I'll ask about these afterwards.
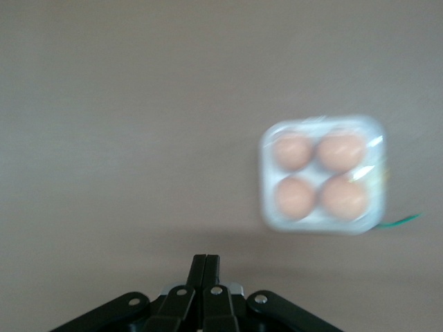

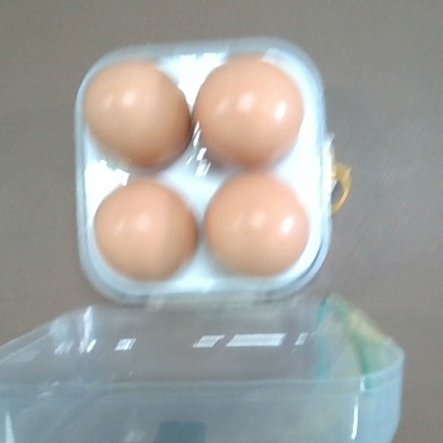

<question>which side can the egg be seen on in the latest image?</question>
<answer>left</answer>
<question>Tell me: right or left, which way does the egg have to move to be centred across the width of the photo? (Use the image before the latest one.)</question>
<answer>left</answer>
